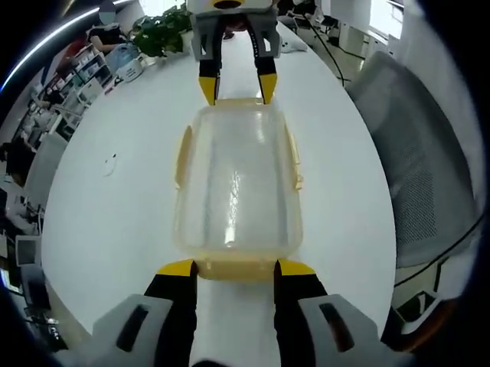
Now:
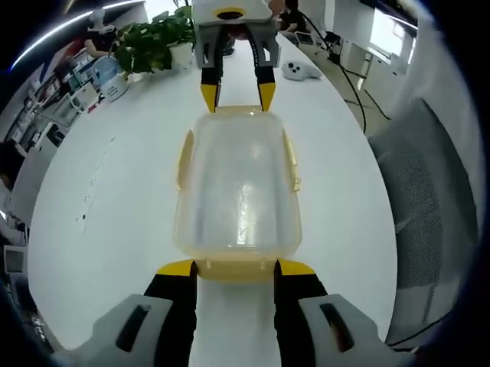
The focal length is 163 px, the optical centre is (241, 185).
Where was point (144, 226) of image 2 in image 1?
[171, 143]
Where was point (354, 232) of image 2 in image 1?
[333, 138]
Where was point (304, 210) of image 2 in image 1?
[290, 121]
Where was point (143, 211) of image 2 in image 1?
[171, 134]
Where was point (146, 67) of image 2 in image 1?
[159, 52]
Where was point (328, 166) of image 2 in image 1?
[308, 99]
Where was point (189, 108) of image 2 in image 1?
hidden
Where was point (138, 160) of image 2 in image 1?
[166, 108]
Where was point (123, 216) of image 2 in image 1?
[153, 142]
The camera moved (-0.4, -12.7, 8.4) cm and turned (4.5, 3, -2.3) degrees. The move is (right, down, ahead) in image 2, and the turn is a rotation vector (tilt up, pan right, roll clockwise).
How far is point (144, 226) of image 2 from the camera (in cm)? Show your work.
Match in image 1: (171, 143)
Lens distortion: too large to triangulate
Depth ≈ 20.4 cm
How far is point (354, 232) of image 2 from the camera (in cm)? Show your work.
Match in image 1: (333, 138)
Lens distortion: too large to triangulate
Depth ≈ 18.3 cm
